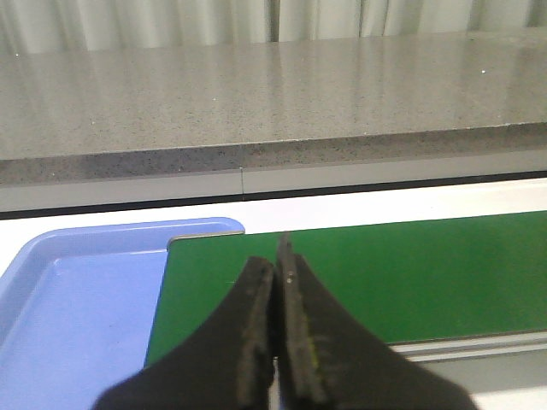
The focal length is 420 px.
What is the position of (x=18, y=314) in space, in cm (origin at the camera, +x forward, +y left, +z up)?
(43.4, 26.1, -12.9)

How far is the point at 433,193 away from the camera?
0.609 metres

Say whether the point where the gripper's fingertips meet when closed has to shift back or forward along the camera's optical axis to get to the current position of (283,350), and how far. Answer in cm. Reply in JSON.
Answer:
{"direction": "back", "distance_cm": 2.8}

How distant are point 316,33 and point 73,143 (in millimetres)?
737

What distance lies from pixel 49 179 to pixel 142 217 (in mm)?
129

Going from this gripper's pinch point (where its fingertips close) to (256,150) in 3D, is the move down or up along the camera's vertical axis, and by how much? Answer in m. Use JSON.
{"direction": "up", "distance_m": 0.084}

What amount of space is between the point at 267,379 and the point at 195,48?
1.095 metres

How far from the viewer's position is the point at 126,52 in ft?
3.490

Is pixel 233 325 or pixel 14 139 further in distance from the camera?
pixel 14 139

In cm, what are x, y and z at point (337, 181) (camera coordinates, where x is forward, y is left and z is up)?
(61.4, -9.2, 0.9)

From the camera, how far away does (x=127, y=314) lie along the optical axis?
43.1cm

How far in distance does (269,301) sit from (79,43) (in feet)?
3.840

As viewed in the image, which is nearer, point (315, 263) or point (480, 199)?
point (315, 263)

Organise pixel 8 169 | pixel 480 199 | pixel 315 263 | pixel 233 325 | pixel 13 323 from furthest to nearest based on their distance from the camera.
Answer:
1. pixel 480 199
2. pixel 8 169
3. pixel 13 323
4. pixel 315 263
5. pixel 233 325

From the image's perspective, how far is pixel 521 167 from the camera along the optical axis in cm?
62.9

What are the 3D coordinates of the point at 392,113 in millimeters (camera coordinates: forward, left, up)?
(645, -181, 114)

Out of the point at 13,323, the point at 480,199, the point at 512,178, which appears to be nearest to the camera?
the point at 13,323

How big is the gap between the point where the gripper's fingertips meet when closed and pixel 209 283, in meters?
0.272

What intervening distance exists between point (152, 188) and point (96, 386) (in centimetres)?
28.4

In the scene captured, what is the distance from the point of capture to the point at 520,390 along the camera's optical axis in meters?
0.356

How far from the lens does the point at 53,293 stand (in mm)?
461

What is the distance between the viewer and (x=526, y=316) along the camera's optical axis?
332mm

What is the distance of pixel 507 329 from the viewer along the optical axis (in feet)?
1.056

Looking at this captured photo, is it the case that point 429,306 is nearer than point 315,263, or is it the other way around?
point 429,306

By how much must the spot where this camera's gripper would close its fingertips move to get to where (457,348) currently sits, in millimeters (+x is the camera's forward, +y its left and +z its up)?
(205, -139, -88)

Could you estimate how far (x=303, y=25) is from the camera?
1096 mm

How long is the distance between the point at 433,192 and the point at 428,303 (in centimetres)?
29.7
